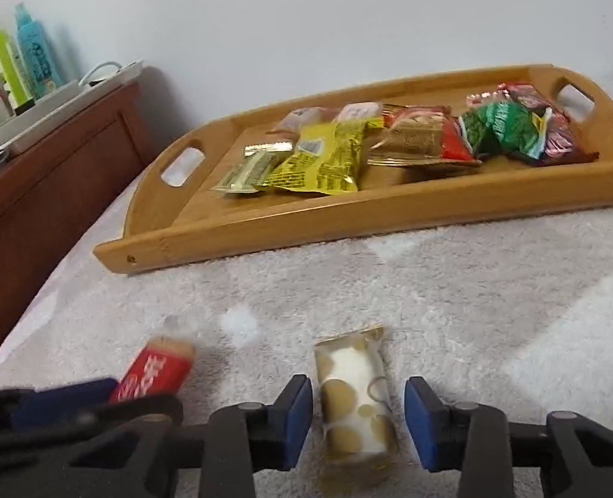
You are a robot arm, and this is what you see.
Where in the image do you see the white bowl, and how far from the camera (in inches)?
Not found.
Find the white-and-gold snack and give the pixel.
(356, 412)
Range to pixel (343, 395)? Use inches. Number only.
5.5
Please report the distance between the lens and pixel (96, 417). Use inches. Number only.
5.0
